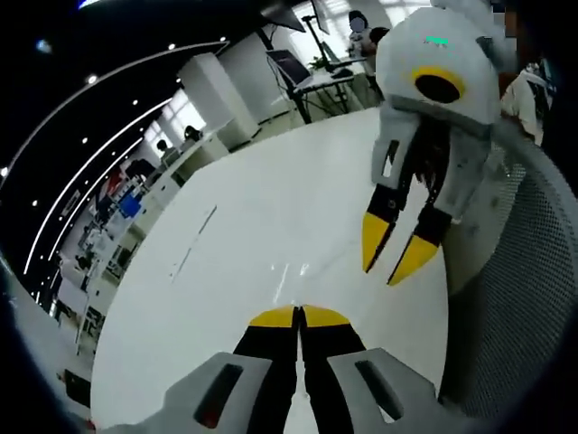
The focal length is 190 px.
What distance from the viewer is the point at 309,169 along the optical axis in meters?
0.483

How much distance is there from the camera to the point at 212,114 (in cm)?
395.5

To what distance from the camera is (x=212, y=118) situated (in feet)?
13.330

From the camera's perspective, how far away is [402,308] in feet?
0.595

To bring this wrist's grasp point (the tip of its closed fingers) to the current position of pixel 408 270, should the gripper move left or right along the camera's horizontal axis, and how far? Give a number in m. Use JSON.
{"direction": "right", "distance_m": 0.085}

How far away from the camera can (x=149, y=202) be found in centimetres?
187.4

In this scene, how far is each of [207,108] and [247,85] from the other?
1.191 meters

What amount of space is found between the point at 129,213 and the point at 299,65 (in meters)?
2.365

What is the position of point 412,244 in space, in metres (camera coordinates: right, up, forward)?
(0.081, -0.018, 0.113)

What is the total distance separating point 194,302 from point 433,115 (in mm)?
461

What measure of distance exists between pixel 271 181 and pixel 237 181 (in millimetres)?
179

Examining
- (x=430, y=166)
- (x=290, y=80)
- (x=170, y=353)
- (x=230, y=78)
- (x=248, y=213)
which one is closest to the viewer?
(x=430, y=166)

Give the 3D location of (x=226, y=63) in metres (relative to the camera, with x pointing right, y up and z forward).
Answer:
(-1.774, 3.984, 3.539)

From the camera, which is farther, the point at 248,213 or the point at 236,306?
the point at 248,213

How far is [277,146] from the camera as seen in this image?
2.348ft

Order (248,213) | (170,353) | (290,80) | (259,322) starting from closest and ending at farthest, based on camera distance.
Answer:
(259,322), (170,353), (248,213), (290,80)

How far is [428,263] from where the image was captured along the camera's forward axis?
0.199m

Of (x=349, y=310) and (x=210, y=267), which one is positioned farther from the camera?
(x=210, y=267)

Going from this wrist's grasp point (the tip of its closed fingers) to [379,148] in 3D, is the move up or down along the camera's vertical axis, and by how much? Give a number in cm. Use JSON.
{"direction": "up", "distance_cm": 10.0}

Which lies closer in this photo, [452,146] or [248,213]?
[452,146]

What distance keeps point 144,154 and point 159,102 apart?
2.243 meters

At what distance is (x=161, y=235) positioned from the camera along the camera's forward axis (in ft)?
2.286

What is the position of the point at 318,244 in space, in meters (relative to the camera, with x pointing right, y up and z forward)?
(0.038, -0.043, 0.307)

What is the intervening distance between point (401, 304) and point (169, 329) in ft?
1.489

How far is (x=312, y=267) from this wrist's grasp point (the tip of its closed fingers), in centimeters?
16.4

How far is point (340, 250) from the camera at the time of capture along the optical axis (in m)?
0.281

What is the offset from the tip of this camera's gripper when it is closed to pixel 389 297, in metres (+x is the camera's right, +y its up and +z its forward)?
(0.118, -0.047, 0.074)
